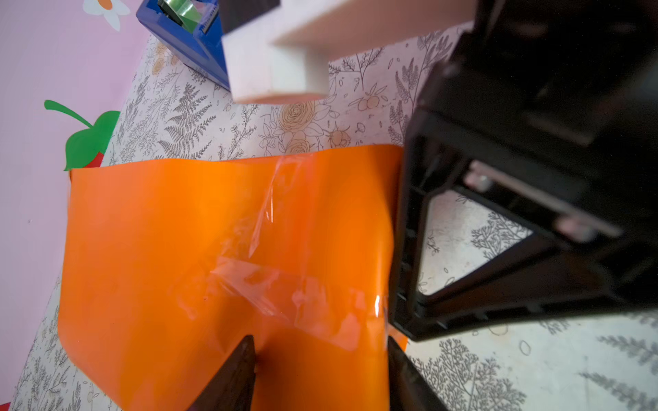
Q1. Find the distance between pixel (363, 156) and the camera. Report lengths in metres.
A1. Roughly 0.084 m.

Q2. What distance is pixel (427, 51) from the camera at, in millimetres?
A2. Roughly 177 mm.

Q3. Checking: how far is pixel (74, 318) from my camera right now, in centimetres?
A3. Approximately 15.2 cm.

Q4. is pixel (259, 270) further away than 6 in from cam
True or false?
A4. False.

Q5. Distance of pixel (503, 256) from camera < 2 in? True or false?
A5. False.

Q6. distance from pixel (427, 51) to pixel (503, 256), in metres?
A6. Somewhere around 0.165 m.

